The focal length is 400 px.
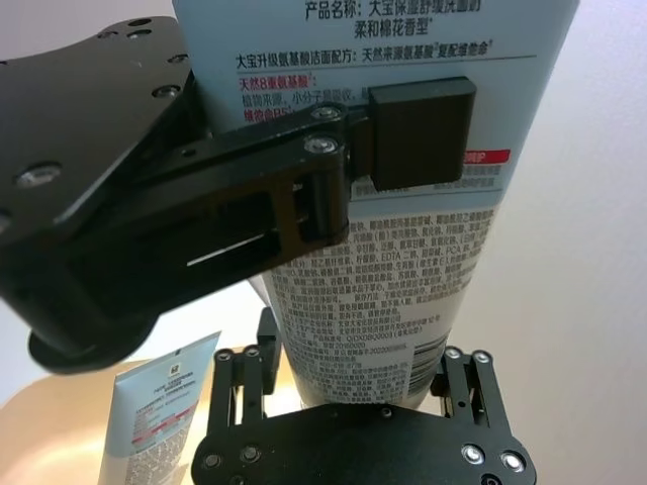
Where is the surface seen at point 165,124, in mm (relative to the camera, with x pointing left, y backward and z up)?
(26, -64, 19)

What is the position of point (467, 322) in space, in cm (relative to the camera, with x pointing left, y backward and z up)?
(-13.5, -37.6, -7.6)

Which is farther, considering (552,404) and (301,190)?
(552,404)

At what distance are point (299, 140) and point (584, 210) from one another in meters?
0.316

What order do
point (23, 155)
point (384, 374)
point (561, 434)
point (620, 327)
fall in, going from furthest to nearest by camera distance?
point (561, 434), point (620, 327), point (384, 374), point (23, 155)

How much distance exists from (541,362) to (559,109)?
0.682 ft

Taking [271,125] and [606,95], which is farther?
[606,95]

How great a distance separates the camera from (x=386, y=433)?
11.3 cm

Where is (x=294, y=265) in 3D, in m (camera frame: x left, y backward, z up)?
(0.007, -0.092, -0.005)

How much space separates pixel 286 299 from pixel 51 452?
35.0 cm

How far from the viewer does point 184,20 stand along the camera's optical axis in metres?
0.064

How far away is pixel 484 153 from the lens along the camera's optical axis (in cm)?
7.8

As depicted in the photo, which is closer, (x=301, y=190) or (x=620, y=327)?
(x=301, y=190)

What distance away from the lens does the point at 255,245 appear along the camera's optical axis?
7.2 cm

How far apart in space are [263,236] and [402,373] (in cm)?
7.1

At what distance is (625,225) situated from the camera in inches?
11.18

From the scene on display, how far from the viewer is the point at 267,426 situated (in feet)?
0.386

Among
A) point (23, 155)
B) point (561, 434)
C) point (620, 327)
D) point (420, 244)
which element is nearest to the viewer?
point (23, 155)

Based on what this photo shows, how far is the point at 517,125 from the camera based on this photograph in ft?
0.244

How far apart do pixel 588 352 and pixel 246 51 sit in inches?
13.13

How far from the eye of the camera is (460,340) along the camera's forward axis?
381 millimetres

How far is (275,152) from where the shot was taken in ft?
0.208

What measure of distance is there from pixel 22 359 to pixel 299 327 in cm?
44.8
